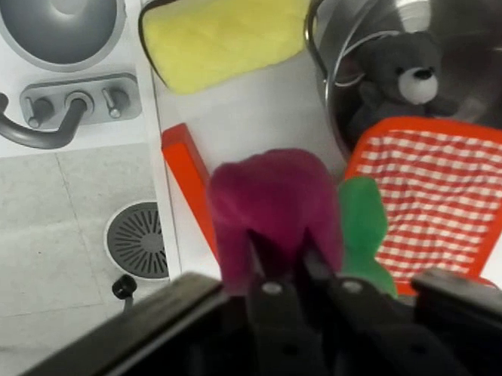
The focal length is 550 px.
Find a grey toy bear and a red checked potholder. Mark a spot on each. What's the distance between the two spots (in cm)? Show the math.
Grey toy bear: pixel (397, 60), depth ≈ 28.5 cm
Red checked potholder: pixel (451, 168), depth ≈ 27.0 cm
Gap in the image plane ≈ 6.0 cm
Depth gap = 28.5 - 27.0 = 1.5 cm
Total distance = √(gap in the image plane² + depth gap²) = √(6.0² + 1.5²) = 6.2 cm
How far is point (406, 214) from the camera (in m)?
0.28
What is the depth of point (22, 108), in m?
0.72
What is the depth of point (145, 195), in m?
1.32
